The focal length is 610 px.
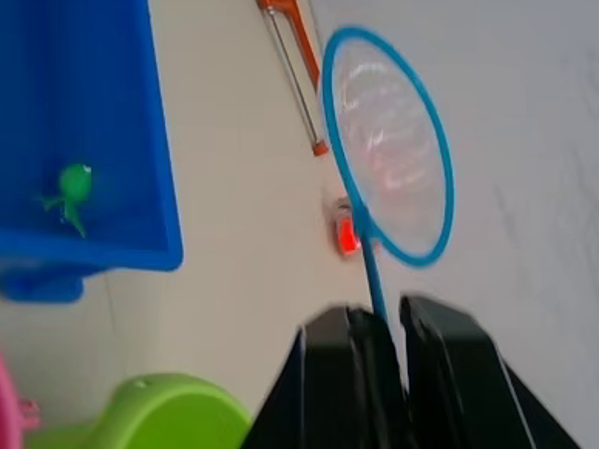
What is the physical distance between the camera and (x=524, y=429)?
2.42 inches

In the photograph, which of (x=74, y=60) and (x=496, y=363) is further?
(x=74, y=60)

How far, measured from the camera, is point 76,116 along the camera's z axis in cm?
31.5

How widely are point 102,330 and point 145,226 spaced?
80 mm

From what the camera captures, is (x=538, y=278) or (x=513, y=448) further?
(x=538, y=278)

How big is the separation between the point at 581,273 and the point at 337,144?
477 mm

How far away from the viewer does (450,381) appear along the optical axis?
0.066 m

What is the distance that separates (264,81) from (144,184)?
31.0 centimetres

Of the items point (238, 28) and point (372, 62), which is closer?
point (372, 62)

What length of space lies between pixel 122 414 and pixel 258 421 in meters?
0.149

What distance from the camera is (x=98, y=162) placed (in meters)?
0.298

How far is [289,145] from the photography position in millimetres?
558

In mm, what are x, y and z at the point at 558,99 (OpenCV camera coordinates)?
(246, -119, 579)

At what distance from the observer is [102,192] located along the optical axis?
11.50 inches

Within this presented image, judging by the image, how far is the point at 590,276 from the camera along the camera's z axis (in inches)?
22.20

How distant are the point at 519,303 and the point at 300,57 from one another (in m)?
0.335

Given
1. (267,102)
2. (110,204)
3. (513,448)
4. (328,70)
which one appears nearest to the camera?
(513,448)

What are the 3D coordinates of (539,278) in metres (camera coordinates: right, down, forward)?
(0.236, 0.053, 0.588)

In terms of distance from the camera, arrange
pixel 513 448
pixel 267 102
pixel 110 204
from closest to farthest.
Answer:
pixel 513 448, pixel 110 204, pixel 267 102

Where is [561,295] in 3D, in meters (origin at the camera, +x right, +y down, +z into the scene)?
(0.254, 0.069, 0.577)

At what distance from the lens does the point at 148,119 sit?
276mm

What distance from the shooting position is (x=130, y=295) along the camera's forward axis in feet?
1.111

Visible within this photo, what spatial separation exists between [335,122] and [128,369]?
0.204 metres
